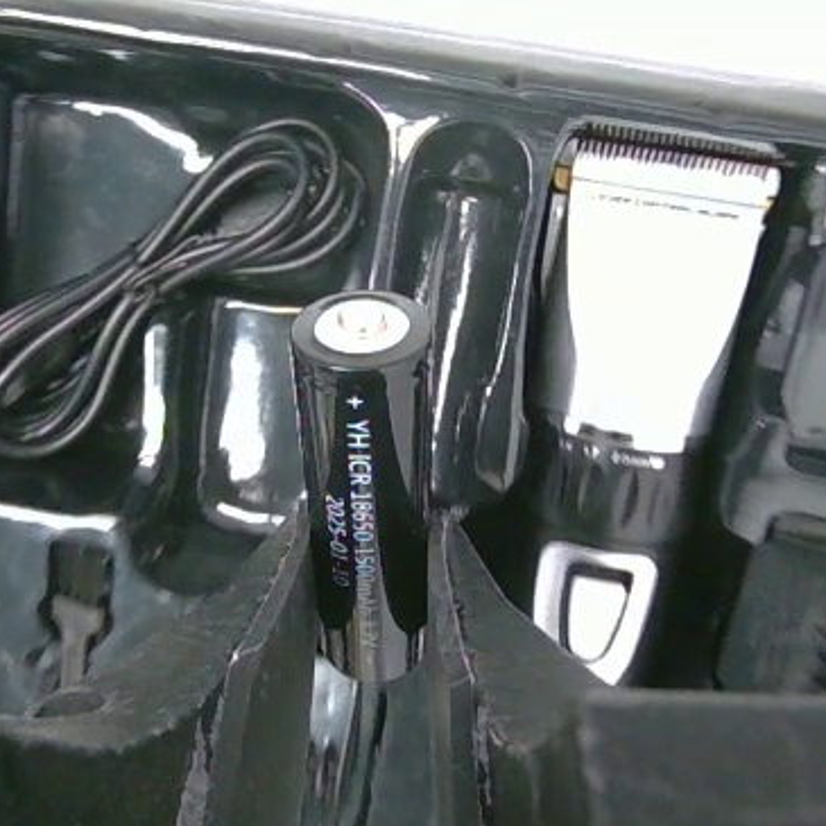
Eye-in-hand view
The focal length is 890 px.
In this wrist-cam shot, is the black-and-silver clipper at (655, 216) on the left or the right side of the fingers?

right

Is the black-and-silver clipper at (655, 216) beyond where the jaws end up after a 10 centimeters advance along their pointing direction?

no

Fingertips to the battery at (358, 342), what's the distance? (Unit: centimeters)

The fingertips are 4.4 centimeters from the battery at (358, 342).

